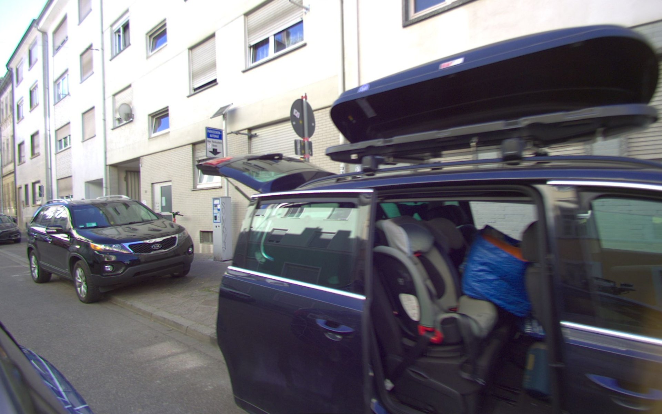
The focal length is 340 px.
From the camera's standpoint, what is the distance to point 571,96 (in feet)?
6.79

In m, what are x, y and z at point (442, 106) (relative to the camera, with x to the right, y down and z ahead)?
(0.86, -0.70, 2.52)

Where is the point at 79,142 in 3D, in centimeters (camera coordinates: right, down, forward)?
(-1245, -311, 1737)

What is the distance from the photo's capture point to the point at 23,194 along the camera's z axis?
81.3 ft

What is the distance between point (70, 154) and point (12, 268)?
10.8m

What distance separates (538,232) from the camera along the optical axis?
1.62 meters

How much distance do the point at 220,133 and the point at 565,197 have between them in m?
8.49

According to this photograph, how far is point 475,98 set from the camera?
2.46 metres

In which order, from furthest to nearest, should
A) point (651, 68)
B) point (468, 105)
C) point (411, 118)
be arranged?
point (411, 118), point (468, 105), point (651, 68)

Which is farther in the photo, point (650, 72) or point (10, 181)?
point (10, 181)

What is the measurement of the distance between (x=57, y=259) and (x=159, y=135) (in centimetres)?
659

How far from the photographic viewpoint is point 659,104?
180cm

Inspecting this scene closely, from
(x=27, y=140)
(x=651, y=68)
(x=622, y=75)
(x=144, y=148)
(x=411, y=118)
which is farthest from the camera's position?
(x=27, y=140)

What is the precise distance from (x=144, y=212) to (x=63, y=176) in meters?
16.2

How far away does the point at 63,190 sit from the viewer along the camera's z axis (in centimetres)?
1965

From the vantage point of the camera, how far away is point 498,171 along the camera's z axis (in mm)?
1523

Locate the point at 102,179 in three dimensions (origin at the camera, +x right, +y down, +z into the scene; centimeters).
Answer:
(-985, -112, 1516)

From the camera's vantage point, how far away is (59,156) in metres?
19.8

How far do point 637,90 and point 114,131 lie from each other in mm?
16371

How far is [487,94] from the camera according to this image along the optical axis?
234 centimetres

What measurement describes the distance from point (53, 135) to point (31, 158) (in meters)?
4.81

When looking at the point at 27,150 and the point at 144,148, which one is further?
the point at 27,150

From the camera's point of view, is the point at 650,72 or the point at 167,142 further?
the point at 167,142
